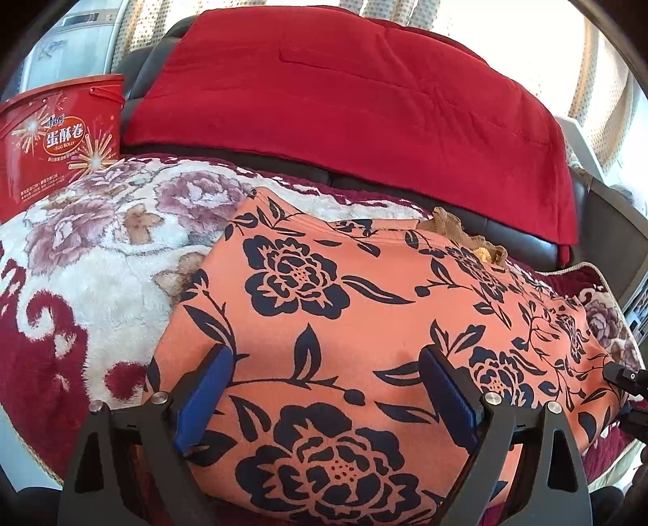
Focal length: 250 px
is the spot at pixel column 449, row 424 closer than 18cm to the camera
Yes

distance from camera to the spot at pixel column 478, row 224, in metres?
0.421m

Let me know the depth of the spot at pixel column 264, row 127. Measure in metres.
0.387m

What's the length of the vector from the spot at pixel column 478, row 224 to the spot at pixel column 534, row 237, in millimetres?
199mm

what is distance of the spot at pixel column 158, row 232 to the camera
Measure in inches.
7.2in

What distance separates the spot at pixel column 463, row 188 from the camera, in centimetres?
41.2cm

